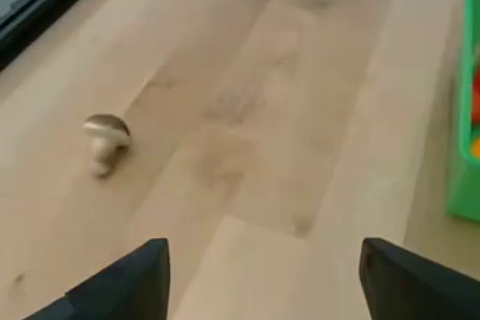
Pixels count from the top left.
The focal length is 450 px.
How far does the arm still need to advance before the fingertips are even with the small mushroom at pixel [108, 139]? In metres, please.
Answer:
0.157 m
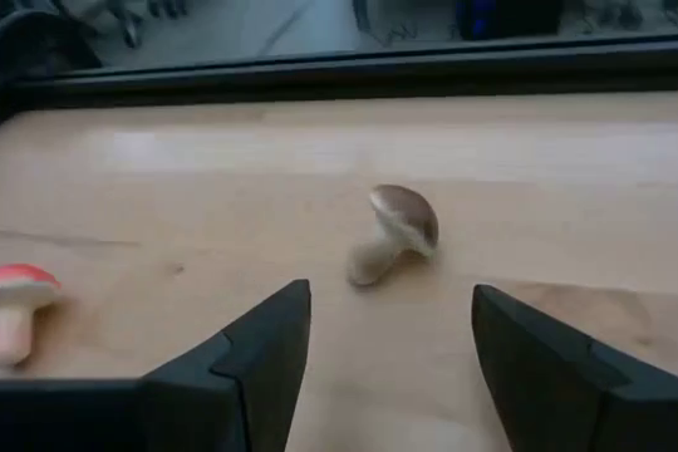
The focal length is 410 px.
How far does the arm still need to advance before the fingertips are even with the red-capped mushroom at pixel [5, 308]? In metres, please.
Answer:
0.037 m
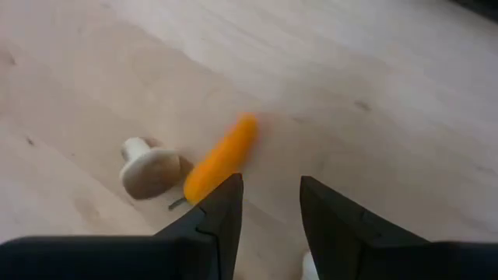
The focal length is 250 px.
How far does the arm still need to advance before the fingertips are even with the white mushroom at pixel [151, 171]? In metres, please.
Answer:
0.008 m
